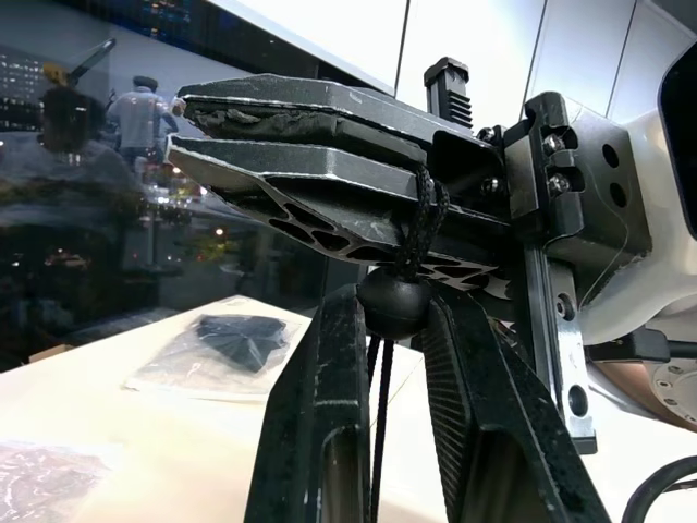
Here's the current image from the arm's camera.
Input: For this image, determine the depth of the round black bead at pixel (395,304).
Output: The depth is 88 millimetres.
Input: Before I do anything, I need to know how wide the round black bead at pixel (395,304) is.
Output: I'd estimate 15 millimetres.
